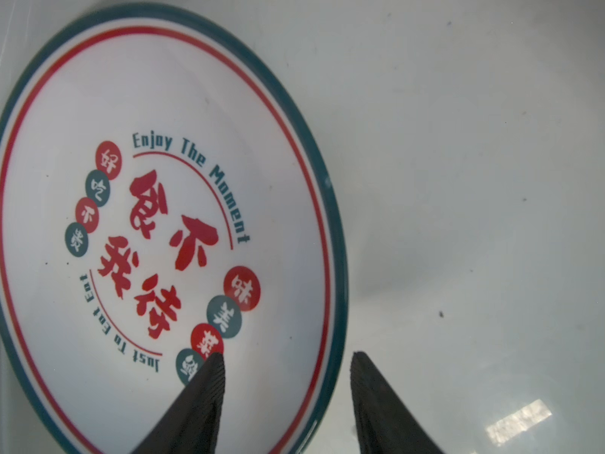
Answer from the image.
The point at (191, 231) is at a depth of 4 inches.
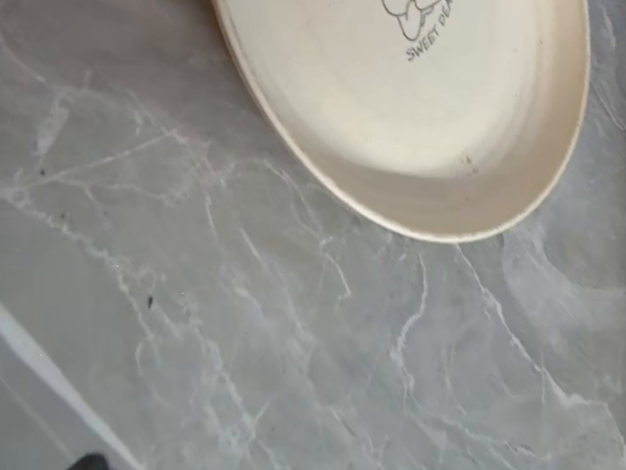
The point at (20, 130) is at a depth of 7 inches.
